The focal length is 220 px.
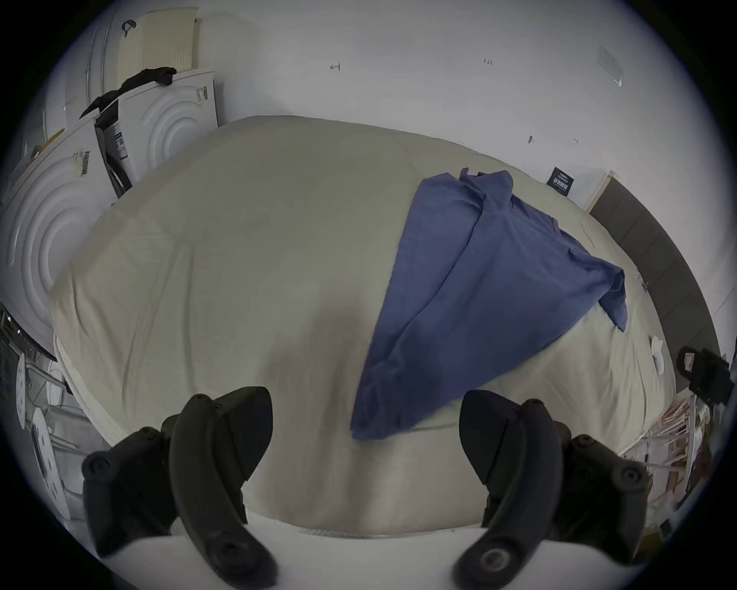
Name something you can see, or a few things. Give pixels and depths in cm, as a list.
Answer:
- shirt (478,287): 25.3 cm
- bed (238,240): 24.7 cm

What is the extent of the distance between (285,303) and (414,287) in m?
0.138

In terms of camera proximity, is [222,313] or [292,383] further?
[222,313]

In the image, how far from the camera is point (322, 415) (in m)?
0.154

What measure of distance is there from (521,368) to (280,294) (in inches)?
10.82

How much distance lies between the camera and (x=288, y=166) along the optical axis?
14.92 inches

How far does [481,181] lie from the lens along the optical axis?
41.5cm

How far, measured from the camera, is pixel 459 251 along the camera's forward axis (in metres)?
0.286

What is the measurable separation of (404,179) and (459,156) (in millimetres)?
401

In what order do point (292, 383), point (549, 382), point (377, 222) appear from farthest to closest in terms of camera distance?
point (377, 222), point (549, 382), point (292, 383)

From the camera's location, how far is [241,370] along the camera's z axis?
0.163 meters

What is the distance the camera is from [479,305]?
0.777 ft

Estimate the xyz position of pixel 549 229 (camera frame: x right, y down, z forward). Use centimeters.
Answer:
(44.6, -16.3, 40.0)

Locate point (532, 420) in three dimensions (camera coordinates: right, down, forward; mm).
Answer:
(56, 43, 52)

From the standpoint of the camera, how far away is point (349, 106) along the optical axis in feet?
2.448

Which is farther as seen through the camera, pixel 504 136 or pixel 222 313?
pixel 504 136

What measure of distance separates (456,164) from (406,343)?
0.593m

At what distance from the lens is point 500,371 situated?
0.628 ft
